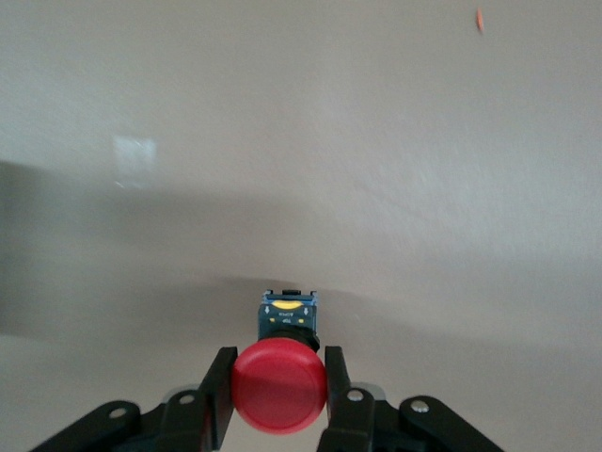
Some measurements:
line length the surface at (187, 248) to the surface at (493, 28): 231 mm
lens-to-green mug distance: not in view
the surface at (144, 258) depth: 232 mm
